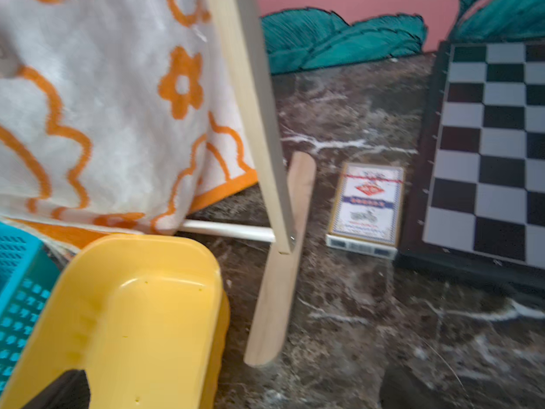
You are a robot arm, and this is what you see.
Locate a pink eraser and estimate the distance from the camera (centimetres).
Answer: pink eraser not found
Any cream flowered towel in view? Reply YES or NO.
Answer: YES
